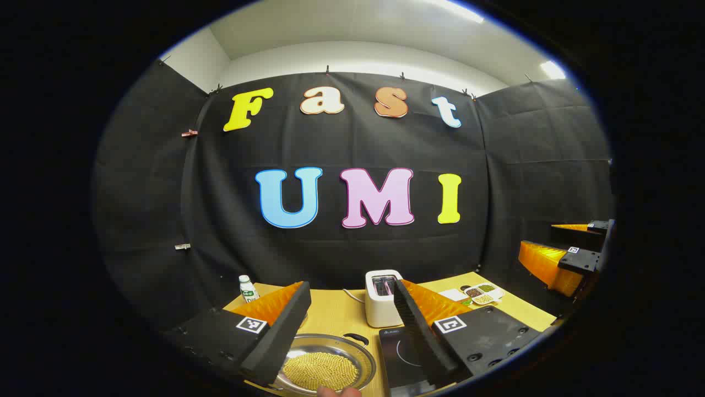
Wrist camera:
Query: Camera distance of the white toaster at <381, 300> (cm)? Number only.
Result: 41.0
Query: How far is the white toaster at <381, 300> from the small bottle at <248, 289> (cm)? Number only.
Result: 43.7
Query: which is nearer, the spot at pixel <397, 268> or the small bottle at <248, 289>
Result: small bottle at <248, 289>
Query: What's the z-distance of the spot at pixel <321, 249> from the camera (cm)? Number only.
Result: 82.0
Query: 44 cm — is the spot at pixel <488, 140> closer than that to the camera? Answer yes or no.
Result: No.
Query: What's the z-distance of the spot at pixel <262, 235> from the camera (cm)? Number only.
Result: 78.5
